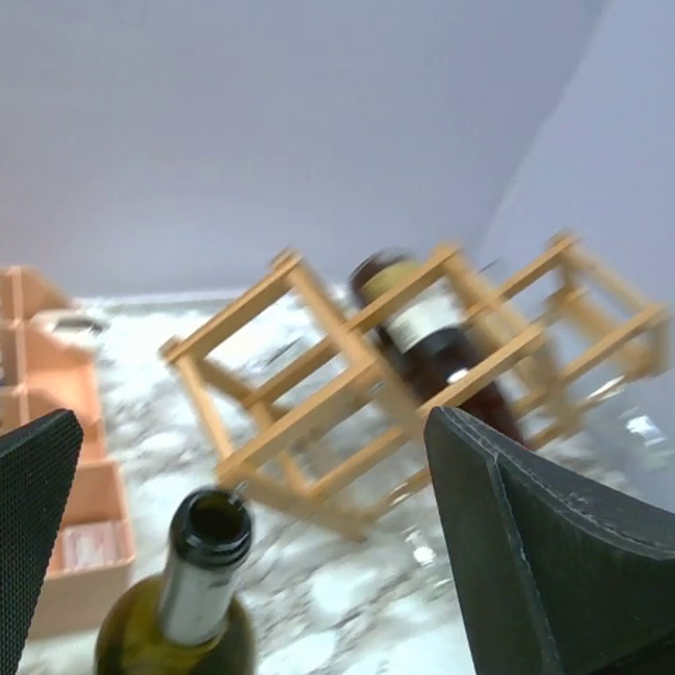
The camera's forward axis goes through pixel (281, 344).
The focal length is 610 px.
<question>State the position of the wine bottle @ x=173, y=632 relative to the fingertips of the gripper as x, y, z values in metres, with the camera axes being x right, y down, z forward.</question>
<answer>(-0.035, 0.094, 0.089)</answer>
